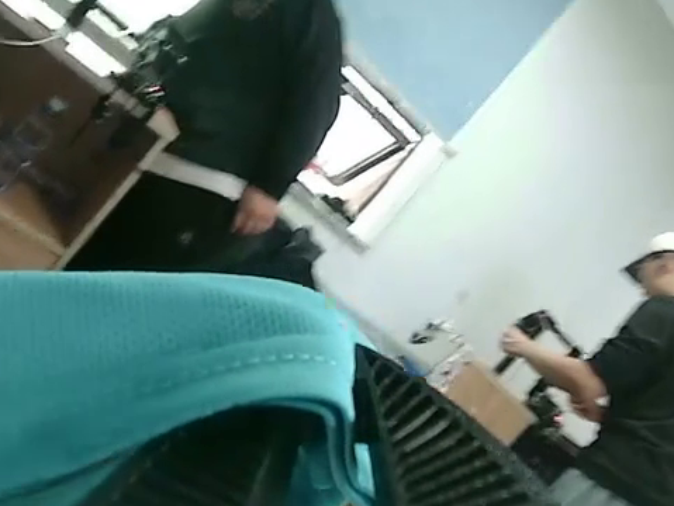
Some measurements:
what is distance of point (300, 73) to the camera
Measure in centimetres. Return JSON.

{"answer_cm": 137.7}

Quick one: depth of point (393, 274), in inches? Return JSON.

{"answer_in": 116.6}

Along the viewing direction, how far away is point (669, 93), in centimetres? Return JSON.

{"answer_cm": 303.6}

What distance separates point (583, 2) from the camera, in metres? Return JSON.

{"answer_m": 2.815}

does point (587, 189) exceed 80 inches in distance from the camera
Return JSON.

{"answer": true}

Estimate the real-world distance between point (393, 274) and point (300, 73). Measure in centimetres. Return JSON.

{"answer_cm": 169.2}

